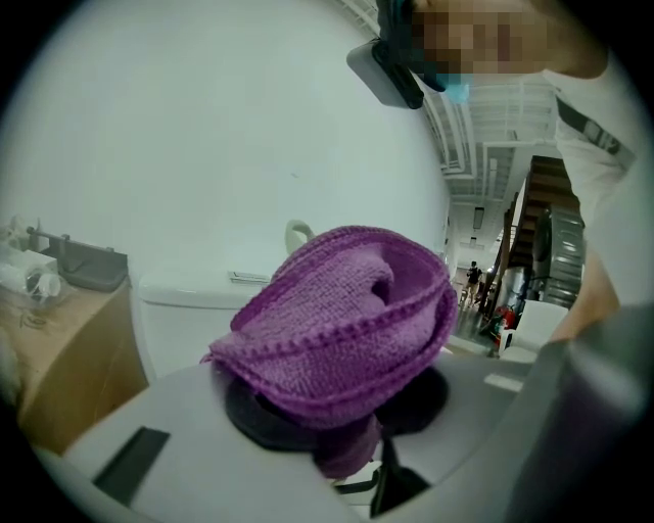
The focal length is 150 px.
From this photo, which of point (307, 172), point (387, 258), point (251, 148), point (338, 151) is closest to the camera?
point (387, 258)

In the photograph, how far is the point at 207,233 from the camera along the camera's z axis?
1.143 feet

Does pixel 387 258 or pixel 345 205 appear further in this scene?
pixel 345 205

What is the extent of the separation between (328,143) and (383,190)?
0.45 m

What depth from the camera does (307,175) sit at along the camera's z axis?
51.2cm

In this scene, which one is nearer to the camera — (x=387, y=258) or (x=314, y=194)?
(x=387, y=258)

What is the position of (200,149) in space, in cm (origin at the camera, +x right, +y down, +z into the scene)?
(-33.9, -29.5, 28.5)

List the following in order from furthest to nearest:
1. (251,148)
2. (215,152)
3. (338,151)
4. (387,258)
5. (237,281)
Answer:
(338,151)
(251,148)
(215,152)
(237,281)
(387,258)

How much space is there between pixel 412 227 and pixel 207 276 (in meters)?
1.40

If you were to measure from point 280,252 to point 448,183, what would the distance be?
3337mm

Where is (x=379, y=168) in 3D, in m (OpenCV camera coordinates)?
(0.296, -0.537, 0.789)

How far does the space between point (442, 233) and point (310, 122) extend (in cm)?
271.0

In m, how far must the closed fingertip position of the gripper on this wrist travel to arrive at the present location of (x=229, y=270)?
0.41

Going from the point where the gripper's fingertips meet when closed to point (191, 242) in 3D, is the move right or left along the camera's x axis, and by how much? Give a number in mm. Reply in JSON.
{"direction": "left", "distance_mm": 365}

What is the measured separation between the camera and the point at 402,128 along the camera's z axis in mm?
922

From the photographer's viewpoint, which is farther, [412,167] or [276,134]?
[412,167]

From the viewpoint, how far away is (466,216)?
3.07 m

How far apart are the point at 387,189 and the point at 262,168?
754 mm

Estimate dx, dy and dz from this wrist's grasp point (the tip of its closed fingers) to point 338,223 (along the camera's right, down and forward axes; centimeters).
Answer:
(3.6, -21.4, 53.9)

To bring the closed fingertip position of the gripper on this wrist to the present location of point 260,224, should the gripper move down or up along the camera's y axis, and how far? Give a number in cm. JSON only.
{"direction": "up", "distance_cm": 16.4}

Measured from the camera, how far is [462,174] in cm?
178.1

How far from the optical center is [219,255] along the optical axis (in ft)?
1.24

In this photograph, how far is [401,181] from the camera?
980mm

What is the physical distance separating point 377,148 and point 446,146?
163.8 cm

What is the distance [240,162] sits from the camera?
0.36 meters

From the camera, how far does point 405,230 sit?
44.16 inches

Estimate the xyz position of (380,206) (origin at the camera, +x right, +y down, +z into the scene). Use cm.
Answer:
(30.3, -31.3, 84.2)
